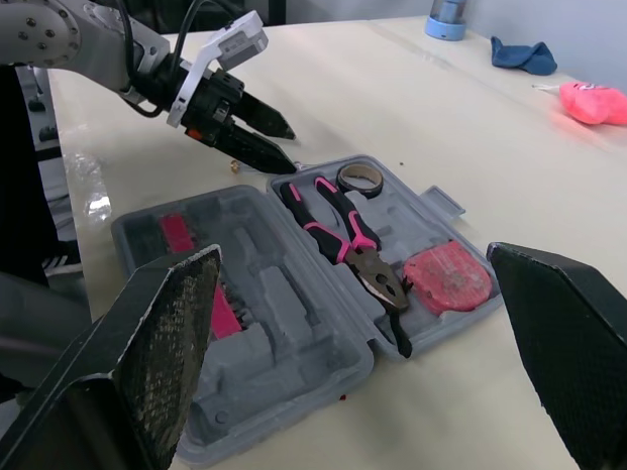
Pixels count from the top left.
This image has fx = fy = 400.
(1) closer one? the point at (515, 254) / the point at (222, 118)
Solution: point at (515, 254)
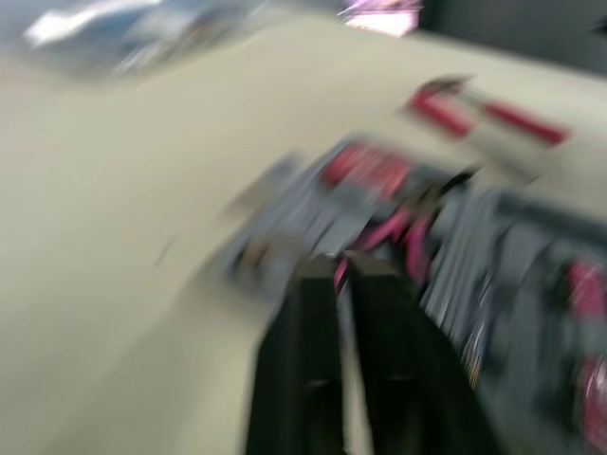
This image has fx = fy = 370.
(2) closer one? the point at (190, 293) / the point at (472, 204)
Solution: point at (190, 293)
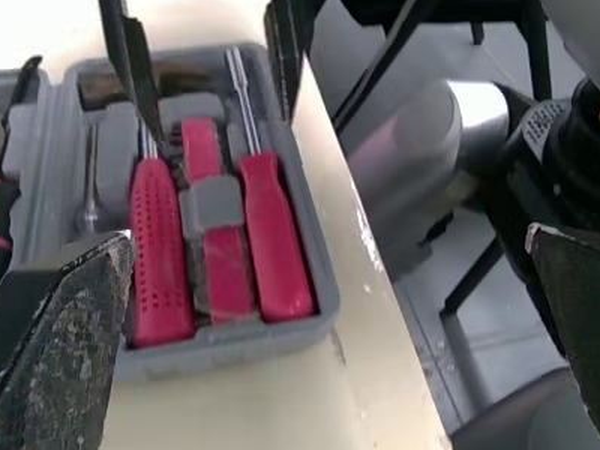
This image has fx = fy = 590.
(3) closer one? the point at (149, 177) / the point at (309, 380)
Solution: point at (309, 380)
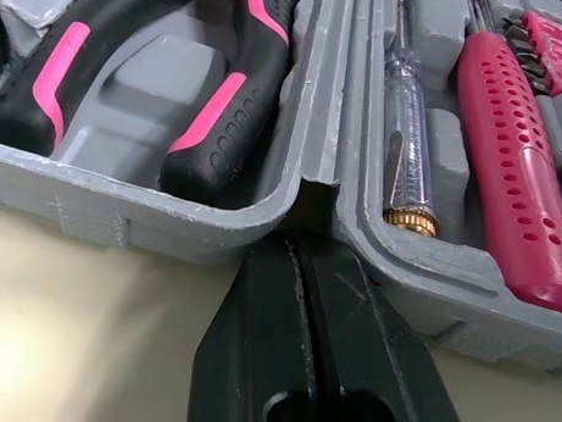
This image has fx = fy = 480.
(4) closer one? the point at (461, 85) / the point at (334, 84)
Solution: point at (334, 84)
